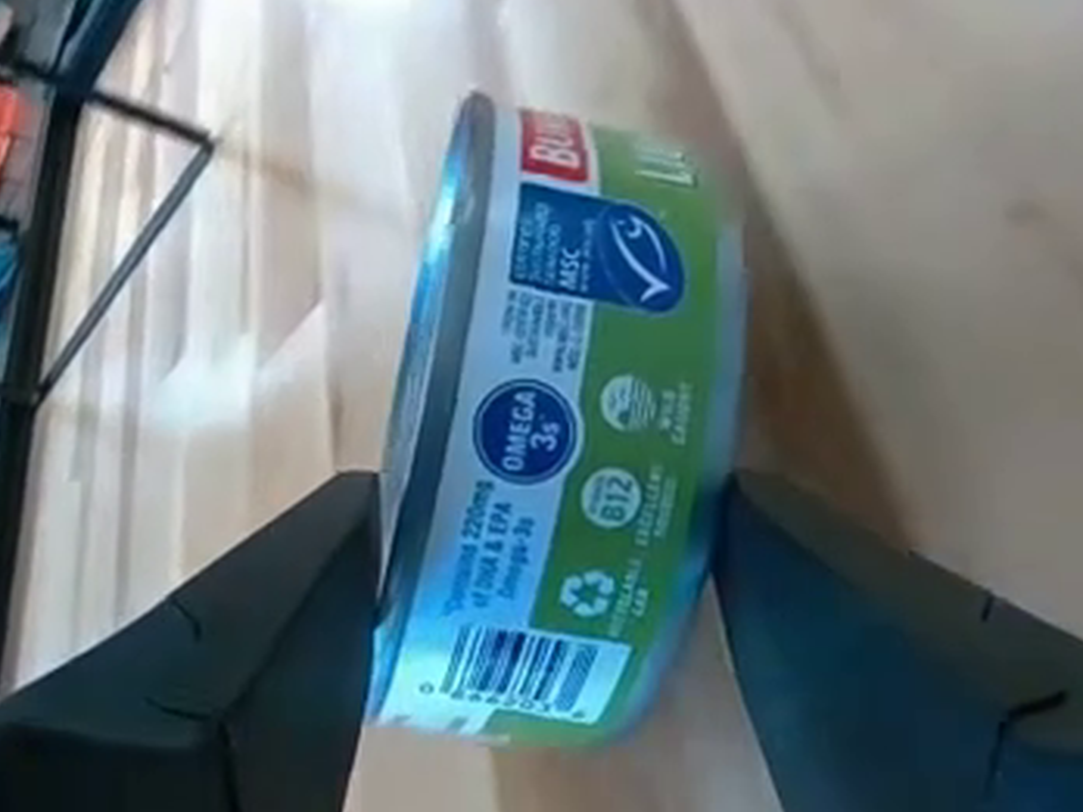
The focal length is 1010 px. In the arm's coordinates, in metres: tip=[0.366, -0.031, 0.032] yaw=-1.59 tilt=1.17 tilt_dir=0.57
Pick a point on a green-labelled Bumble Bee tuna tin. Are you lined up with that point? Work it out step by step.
Green-labelled Bumble Bee tuna tin: pixel (561, 446)
Going straight down, the gripper lands at: (560, 520)
Error right in the image: about 0.009 m
Error up in the image: about 0.003 m
Image right, in the arm's axes = (cos(yaw), sin(yaw)) = (cos(-1.59), sin(-1.59)) = (-0.019, -1.000)
Image up, in the arm's axes = (-sin(yaw), cos(yaw)) = (1.000, -0.019)
Move = error right * image right + error up * image up = 0.009 * (-0.019, -1.000) + 0.003 * (1.000, -0.019) = (0.003, -0.009) m
Goal = tip + move = (0.366, -0.031) + (0.003, -0.009) = (0.369, -0.040) m
Length of the move = sqrt(0.003^2 + (-0.009)^2) = 0.009 m
Lined up (within 0.02 m)? 0.009 < 0.02, so yes
